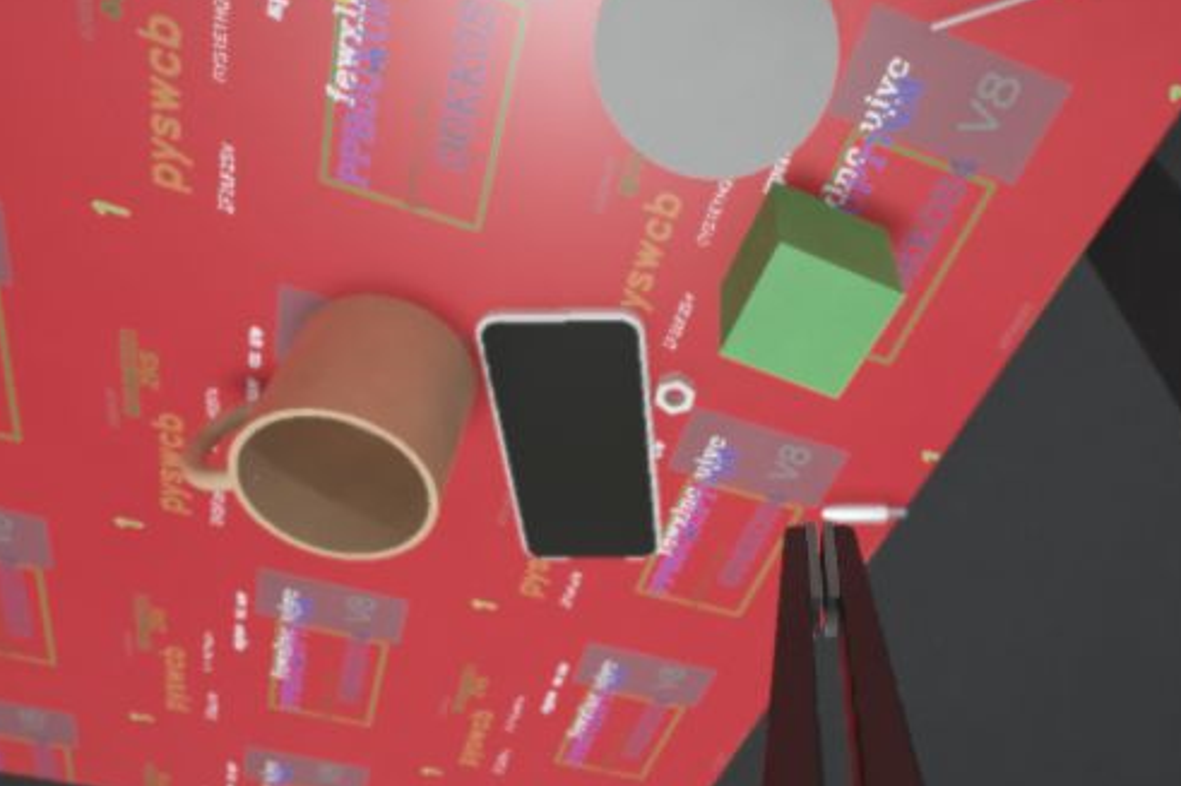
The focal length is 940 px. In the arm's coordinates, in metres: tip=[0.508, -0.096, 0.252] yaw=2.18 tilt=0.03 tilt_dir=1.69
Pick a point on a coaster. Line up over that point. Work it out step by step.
Coaster: pixel (715, 49)
Where the gripper would land: (762, 65)
Gap right in the image ≈ -0.016 m
Gap up in the image ≈ 0.006 m
Image right, in the arm's axes = (cos(yaw), sin(yaw)) = (cos(2.18), sin(2.18)) = (-0.572, 0.820)
Image up, in the arm's axes = (-sin(yaw), cos(yaw)) = (-0.820, -0.572)
Move = gap right · image right + gap up · image up = -0.016 · (-0.572, 0.820) + 0.006 · (-0.820, -0.572) = (0.004, -0.017) m
Target = tip + move = (0.508, -0.096) + (0.004, -0.017) = (0.512, -0.113) m
Length of the move = √(0.004² + (-0.017)²) = 0.017 m
Already lined up (within 0.02 m)? 0.017 < 0.02, so yes
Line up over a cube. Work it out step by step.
Cube: pixel (806, 292)
Where the gripper would land: (762, 65)
Gap right in the image ≈ 0.015 m
Gap up in the image ≈ -0.064 m
Image right, in the arm's axes = (cos(yaw), sin(yaw)) = (cos(2.18), sin(2.18)) = (-0.572, 0.820)
Image up, in the arm's axes = (-sin(yaw), cos(yaw)) = (-0.820, -0.572)
Move = gap right · image right + gap up · image up = 0.015 · (-0.572, 0.820) + (-0.064) · (-0.820, -0.572) = (0.044, 0.049) m
Target = tip + move = (0.508, -0.096) + (0.044, 0.049) = (0.552, -0.047) m
Length of the move = √(0.044² + 0.049²) = 0.066 m
Already lined up (within 0.02 m)? 0.066 ≥ 0.02, so no
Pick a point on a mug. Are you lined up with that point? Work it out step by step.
Mug: pixel (335, 462)
Where the gripper would land: (762, 65)
Gap right in the image ≈ -0.193 m
Gap up in the image ≈ -0.157 m
Image right, in the arm's axes = (cos(yaw), sin(yaw)) = (cos(2.18), sin(2.18)) = (-0.572, 0.820)
Image up, in the arm's axes = (-sin(yaw), cos(yaw)) = (-0.820, -0.572)
Move = gap right · image right + gap up · image up = -0.193 · (-0.572, 0.820) + (-0.157) · (-0.820, -0.572) = (0.239, -0.068) m
Target = tip + move = (0.508, -0.096) + (0.239, -0.068) = (0.747, -0.164) m
Length of the move = √(0.239² + (-0.068)²) = 0.248 m
Lined up (within 0.02 m)? 0.248 ≥ 0.02, so no
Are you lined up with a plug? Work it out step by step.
Plug: pixel (859, 510)
Where the gripper would land: (762, 65)
Gap right in the image ≈ 0.049 m
Gap up in the image ≈ -0.215 m
Image right, in the arm's axes = (cos(yaw), sin(yaw)) = (cos(2.18), sin(2.18)) = (-0.572, 0.820)
Image up, in the arm's axes = (-sin(yaw), cos(yaw)) = (-0.820, -0.572)
Move = gap right · image right + gap up · image up = 0.049 · (-0.572, 0.820) + (-0.215) · (-0.820, -0.572) = (0.148, 0.163) m
Target = tip + move = (0.508, -0.096) + (0.148, 0.163) = (0.656, 0.067) m
Length of the move = √(0.148² + 0.163²) = 0.220 m
Lined up (within 0.02 m)? 0.220 ≥ 0.02, so no
